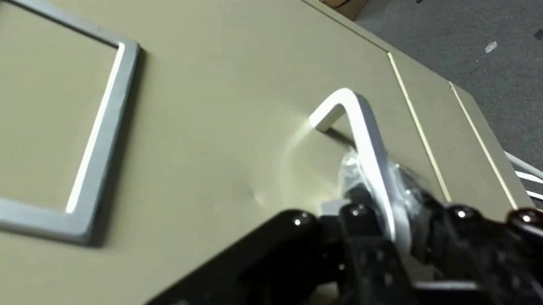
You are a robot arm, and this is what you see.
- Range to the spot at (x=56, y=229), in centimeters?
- 10.6cm
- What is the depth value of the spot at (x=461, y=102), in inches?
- 14.5in
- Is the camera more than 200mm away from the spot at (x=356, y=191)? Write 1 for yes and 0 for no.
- 0
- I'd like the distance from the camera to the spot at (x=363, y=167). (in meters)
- 0.155m
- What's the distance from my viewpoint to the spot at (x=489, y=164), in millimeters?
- 314mm
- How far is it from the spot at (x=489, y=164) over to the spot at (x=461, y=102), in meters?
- 0.079m
